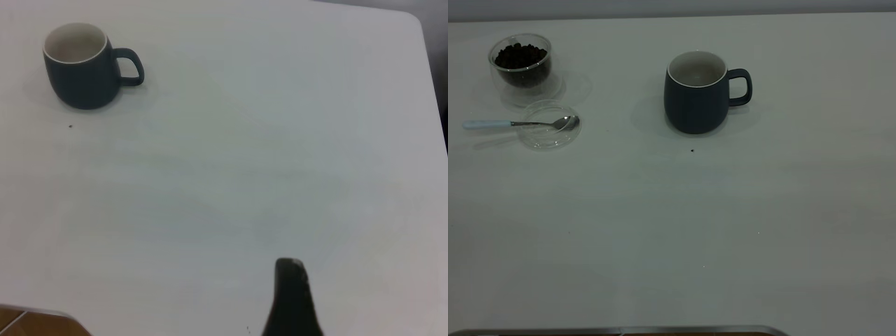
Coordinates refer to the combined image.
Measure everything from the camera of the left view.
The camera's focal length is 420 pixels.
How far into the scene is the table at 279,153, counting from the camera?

Maybe 57.9cm.

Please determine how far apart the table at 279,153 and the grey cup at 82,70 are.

My estimate is 27.8cm.

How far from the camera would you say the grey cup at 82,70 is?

It's about 54.2cm away.

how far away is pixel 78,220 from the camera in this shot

The camera is 51.9cm from pixel 78,220.

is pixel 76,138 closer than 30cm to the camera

no

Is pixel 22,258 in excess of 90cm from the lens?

no

